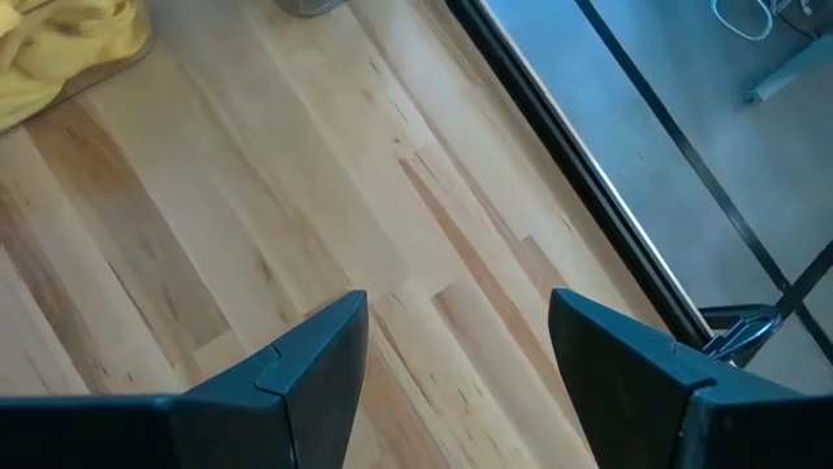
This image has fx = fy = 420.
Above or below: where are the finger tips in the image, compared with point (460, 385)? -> Above.
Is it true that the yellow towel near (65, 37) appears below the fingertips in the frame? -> No.
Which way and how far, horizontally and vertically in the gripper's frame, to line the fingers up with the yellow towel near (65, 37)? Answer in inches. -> Left 9.5 in and up 3.2 in.
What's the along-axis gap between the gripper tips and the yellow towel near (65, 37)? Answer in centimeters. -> Approximately 20.0 cm.
